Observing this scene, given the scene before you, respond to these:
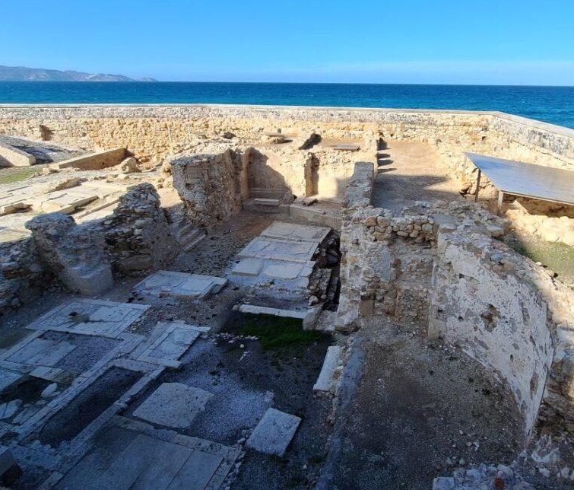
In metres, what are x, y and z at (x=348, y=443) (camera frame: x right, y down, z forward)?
(0.75, 2.38, 4.76)

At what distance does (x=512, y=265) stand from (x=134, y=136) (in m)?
20.5

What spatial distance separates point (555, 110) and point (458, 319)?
210 ft

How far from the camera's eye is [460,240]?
5.62m

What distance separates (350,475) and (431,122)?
51.3ft

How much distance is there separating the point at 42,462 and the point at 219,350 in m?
2.90

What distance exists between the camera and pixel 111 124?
2104 cm

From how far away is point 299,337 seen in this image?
7495 mm

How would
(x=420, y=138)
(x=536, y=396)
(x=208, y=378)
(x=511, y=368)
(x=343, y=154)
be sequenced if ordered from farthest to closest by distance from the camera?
(x=420, y=138)
(x=343, y=154)
(x=208, y=378)
(x=511, y=368)
(x=536, y=396)

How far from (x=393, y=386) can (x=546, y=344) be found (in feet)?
6.94

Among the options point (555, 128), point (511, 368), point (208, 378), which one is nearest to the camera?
point (511, 368)

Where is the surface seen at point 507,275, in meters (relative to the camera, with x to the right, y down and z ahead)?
(2.85, 0.39, 4.92)

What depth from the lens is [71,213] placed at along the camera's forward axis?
12236 millimetres

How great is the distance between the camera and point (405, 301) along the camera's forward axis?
6.80 metres

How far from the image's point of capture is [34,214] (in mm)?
12313

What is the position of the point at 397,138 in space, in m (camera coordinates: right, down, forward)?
(5.04, -4.86, 17.05)

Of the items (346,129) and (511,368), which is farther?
(346,129)

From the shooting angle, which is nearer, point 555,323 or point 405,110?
point 555,323

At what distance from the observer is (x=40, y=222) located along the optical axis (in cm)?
863

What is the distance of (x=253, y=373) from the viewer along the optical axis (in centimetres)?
670

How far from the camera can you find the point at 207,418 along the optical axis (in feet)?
19.2

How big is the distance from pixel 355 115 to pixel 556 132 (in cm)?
954

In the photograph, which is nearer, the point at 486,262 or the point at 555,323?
the point at 555,323
